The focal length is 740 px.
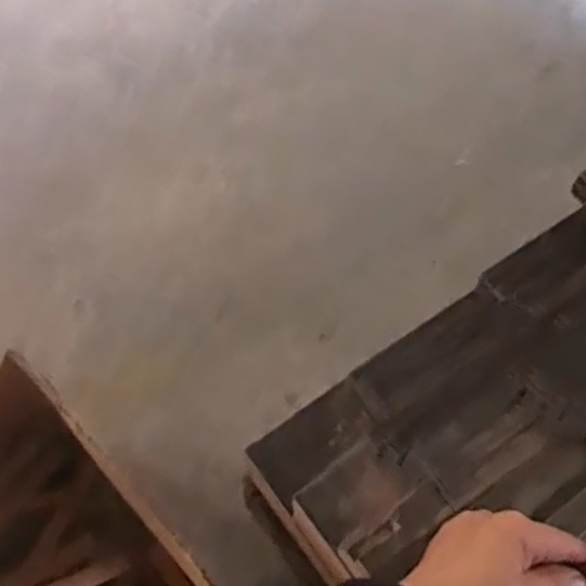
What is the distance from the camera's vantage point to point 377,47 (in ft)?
4.696

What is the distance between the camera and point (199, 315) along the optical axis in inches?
45.17

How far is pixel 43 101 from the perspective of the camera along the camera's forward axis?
133.7 centimetres

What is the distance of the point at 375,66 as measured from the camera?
1413 millimetres

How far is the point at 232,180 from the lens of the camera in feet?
4.114

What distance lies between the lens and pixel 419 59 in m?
1.416

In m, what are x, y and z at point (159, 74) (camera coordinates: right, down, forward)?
(-0.243, -0.399, 1.367)

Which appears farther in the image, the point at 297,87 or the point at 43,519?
the point at 297,87

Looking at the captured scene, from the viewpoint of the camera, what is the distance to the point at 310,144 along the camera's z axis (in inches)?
51.39

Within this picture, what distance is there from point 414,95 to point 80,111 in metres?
0.603

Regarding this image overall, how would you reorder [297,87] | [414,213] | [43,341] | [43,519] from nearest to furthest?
1. [43,519]
2. [43,341]
3. [414,213]
4. [297,87]

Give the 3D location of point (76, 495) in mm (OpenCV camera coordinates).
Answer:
(-247, 231, 841)

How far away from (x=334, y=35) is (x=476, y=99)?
30.3 cm

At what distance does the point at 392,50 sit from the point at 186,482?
0.898 meters

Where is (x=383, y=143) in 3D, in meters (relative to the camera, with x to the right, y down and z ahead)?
(0.160, -0.262, 1.313)

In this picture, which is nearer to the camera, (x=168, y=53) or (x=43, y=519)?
(x=43, y=519)

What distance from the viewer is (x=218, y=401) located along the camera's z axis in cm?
107.9

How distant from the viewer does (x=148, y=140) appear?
1291mm

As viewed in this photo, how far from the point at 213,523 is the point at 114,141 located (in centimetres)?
68.0

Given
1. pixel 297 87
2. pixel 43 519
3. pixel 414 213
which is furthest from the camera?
pixel 297 87

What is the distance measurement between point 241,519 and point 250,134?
66.2cm

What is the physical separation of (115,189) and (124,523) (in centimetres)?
61.1
